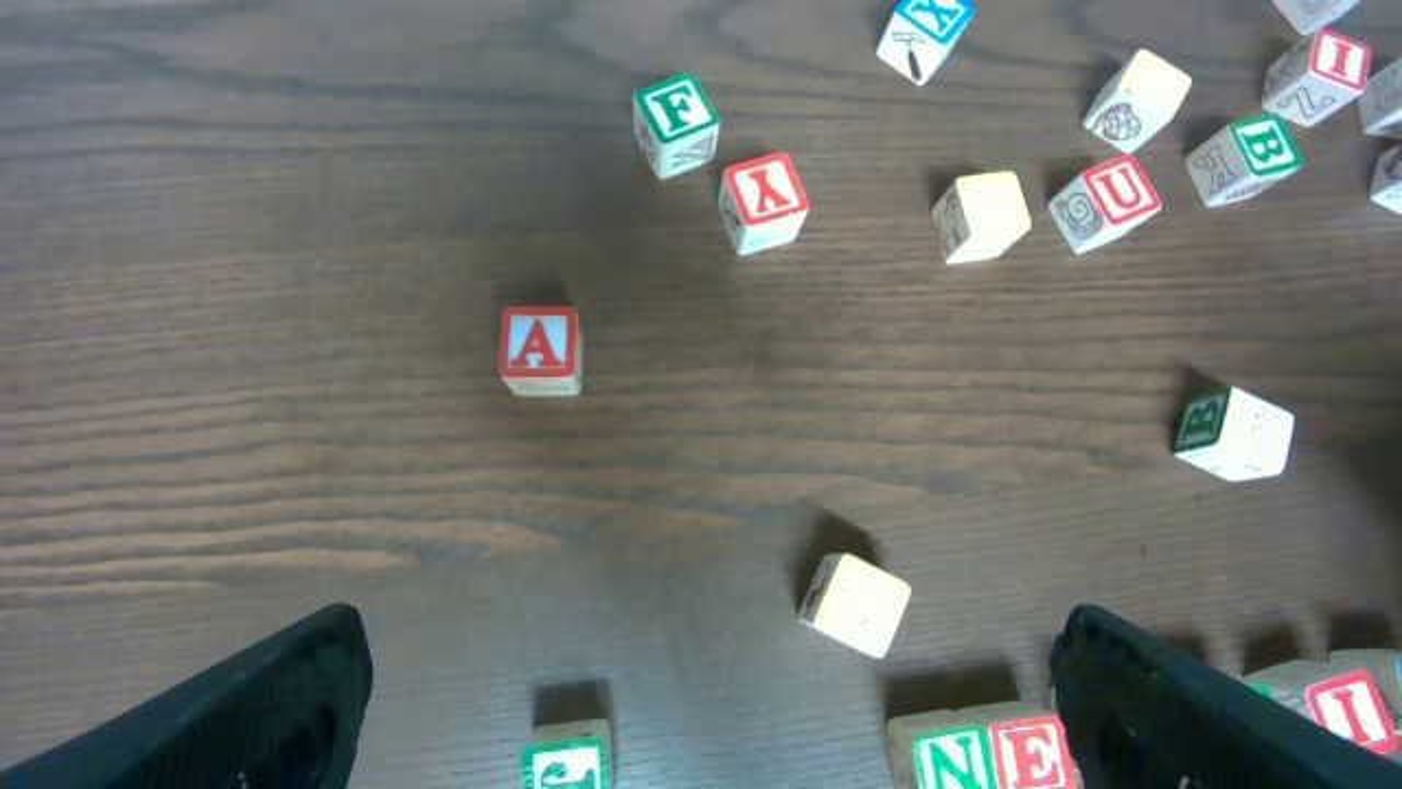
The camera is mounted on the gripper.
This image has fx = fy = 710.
Q1. Measure the width of the block at (1142, 97) from the image. I need it in cm.
A1. Around 3.5 cm.

Q2. Using depth, how far is the green-lettered cube at (1234, 430) from the block at (1142, 97) (cm)?
A2. Around 16.5 cm.

Q3. How far off is the block at (1142, 97) from whoever took this picture (cm)?
A3. Around 34.2 cm.

Q4. Can you tell how far the green-lettered cube at (1234, 430) is from the camera (cm)?
A4. Around 30.3 cm.

